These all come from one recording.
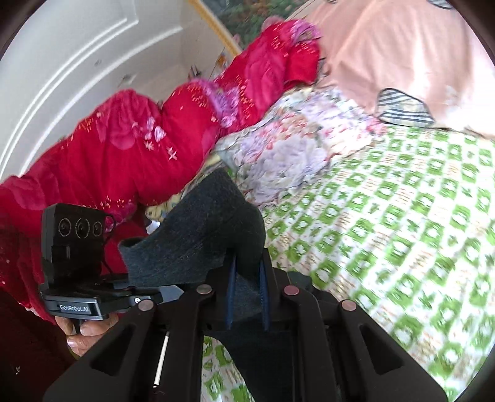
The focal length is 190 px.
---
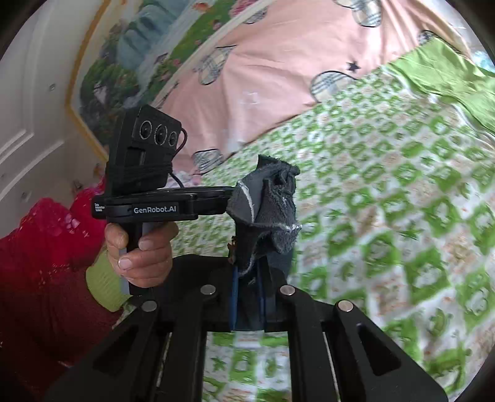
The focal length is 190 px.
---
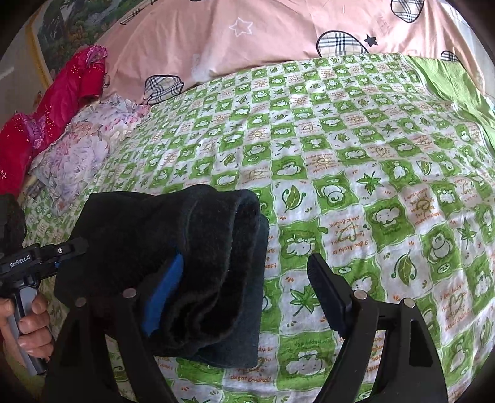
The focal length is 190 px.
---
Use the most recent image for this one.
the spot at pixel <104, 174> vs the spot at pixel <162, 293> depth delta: 12 inches
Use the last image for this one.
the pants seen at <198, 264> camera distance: 4 inches
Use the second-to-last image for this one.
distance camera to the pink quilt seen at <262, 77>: 20 inches
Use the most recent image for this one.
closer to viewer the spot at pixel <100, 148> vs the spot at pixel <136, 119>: the spot at pixel <100, 148>
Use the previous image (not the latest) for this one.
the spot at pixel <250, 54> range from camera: 19 inches
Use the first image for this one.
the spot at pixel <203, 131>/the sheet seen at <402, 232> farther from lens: the spot at pixel <203, 131>
